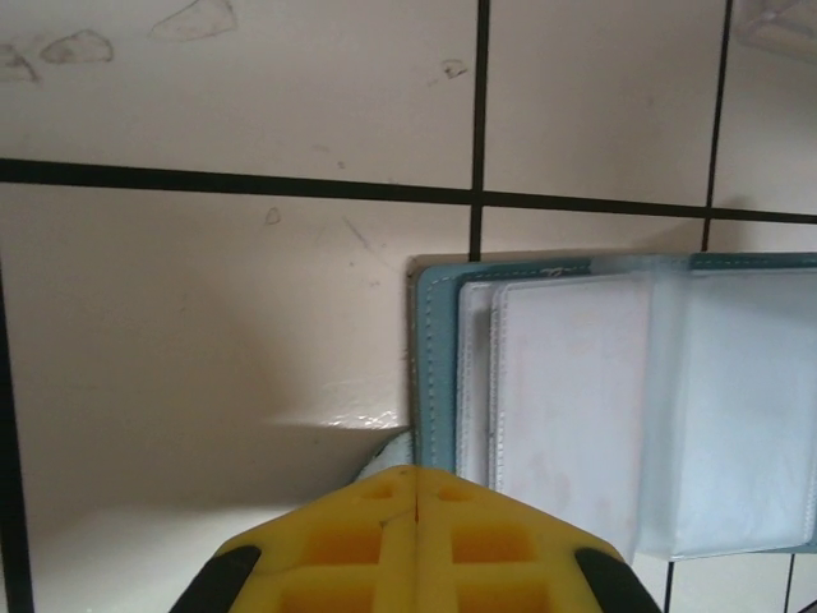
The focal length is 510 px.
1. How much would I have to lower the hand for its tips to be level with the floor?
~0.030 m
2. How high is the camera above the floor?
~0.106 m
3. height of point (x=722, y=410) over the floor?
~0.021 m
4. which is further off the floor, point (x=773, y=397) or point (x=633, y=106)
Point (x=773, y=397)
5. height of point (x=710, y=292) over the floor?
~0.018 m
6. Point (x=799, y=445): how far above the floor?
~0.030 m
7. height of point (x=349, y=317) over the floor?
~0.000 m
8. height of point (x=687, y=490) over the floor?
~0.018 m
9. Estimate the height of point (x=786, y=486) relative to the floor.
~0.030 m
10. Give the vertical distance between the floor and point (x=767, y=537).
~0.028 m
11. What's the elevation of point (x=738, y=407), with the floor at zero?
~0.023 m
